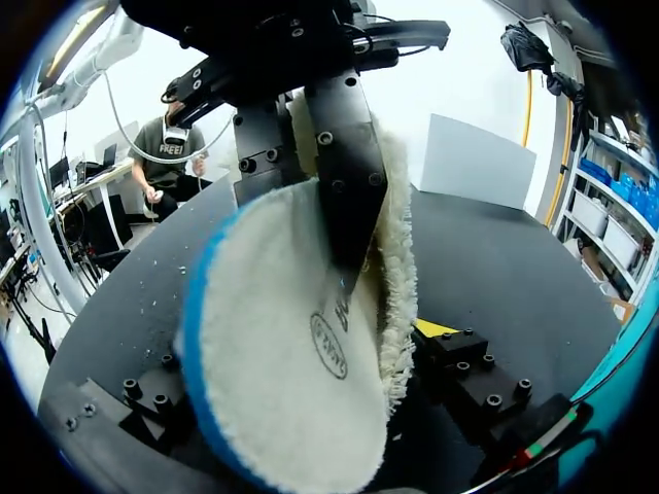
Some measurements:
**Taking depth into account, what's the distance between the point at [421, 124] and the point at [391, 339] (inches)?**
15.0 inches

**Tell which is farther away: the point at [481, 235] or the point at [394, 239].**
the point at [481, 235]

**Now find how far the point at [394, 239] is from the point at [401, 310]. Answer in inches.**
1.2 inches

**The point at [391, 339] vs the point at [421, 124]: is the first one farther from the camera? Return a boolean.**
false

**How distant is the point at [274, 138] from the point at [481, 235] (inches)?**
10.7 inches

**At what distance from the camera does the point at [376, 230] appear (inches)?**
3.5 inches

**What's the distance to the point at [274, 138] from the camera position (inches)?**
2.9 inches

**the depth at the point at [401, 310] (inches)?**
3.3 inches

